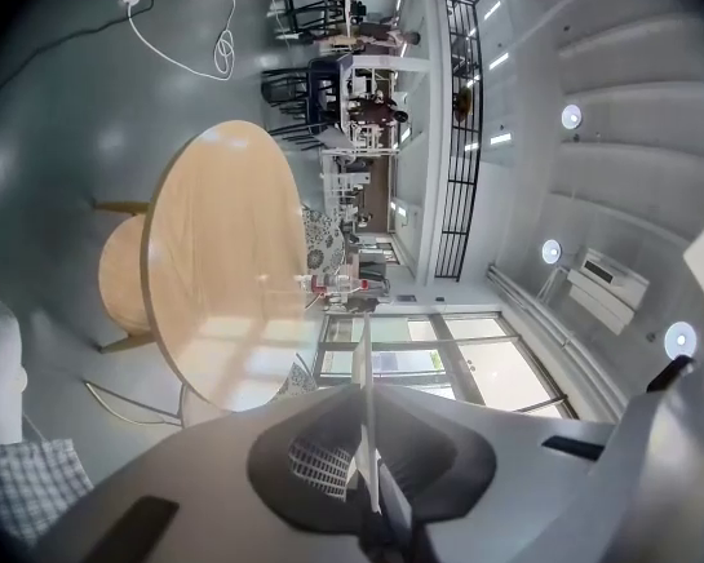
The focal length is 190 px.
Q: So is the point at (447, 279) further from the camera than 200cm, would you say? True or false?
A: True
Q: Does the point at (487, 146) fall at a range of less than 200cm from the camera? True or false?
A: False
Q: Compute the norm of the vector from the point at (494, 317) to the point at (416, 362). Tell me briefly.
A: Straight-line distance, the point at (494, 317) to the point at (416, 362): 235cm.
Q: Out of the point at (425, 274) and the point at (398, 324), which is closer in? Use a full sentence.
A: Of the point at (425, 274) and the point at (398, 324), the shallower in depth is the point at (398, 324).
Q: Which one is more distant from the lens: the point at (251, 222) or the point at (416, 362)? Use a full sentence.
A: In terms of distance to the camera, between the point at (251, 222) and the point at (416, 362) the larger belongs to the point at (416, 362).
Q: Guess how far the point at (494, 317) is from the lens. Use a full sentence.
A: The estimated depth of the point at (494, 317) from the camera is 371cm.
Q: Report the point-to-point distance between the point at (398, 324) and the point at (487, 146). Use a full sentence.
A: The straight-line distance between the point at (398, 324) and the point at (487, 146) is 452cm.
